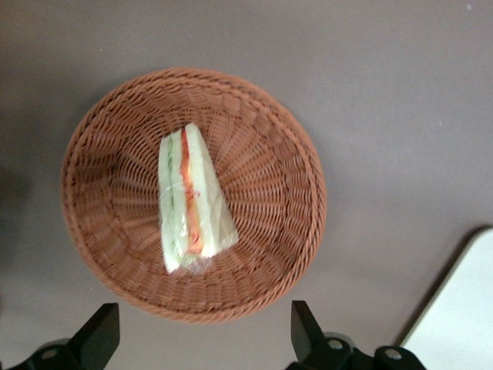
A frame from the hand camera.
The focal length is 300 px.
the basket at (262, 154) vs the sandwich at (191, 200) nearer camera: sandwich
